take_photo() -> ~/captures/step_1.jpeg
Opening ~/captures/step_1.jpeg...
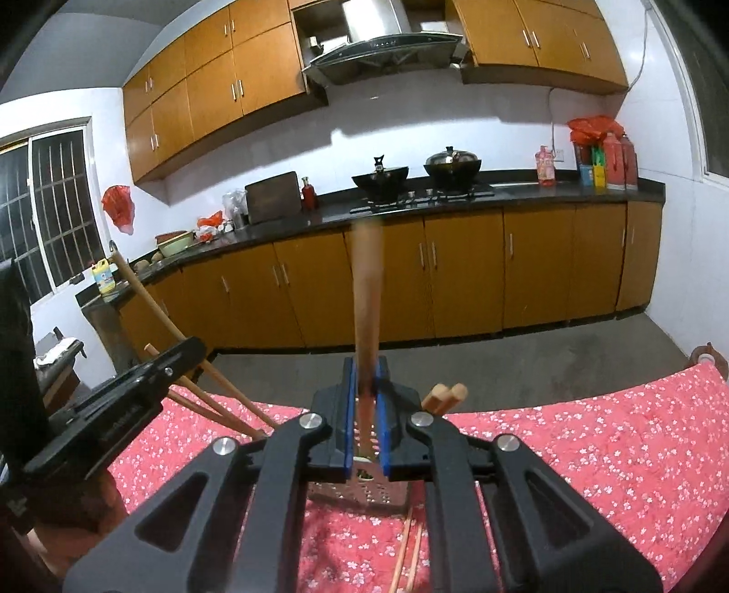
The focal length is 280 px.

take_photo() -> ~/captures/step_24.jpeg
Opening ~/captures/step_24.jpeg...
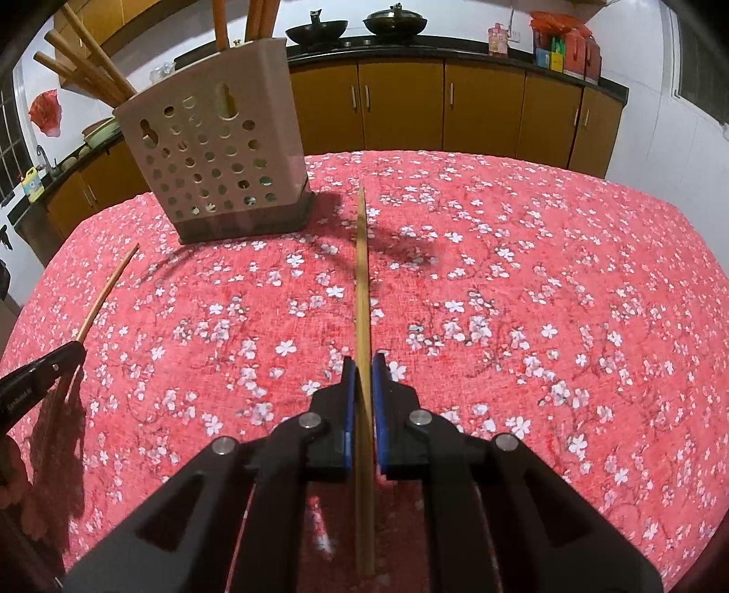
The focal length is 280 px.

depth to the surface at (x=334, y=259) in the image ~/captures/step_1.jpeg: 4.5 feet.
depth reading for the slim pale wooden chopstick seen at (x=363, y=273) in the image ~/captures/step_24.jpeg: 0.6 feet.
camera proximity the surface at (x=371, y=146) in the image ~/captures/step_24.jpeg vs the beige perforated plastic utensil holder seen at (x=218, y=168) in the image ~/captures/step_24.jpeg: The beige perforated plastic utensil holder seen at (x=218, y=168) in the image ~/captures/step_24.jpeg.
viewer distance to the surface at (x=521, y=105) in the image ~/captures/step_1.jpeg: 4.2 feet.
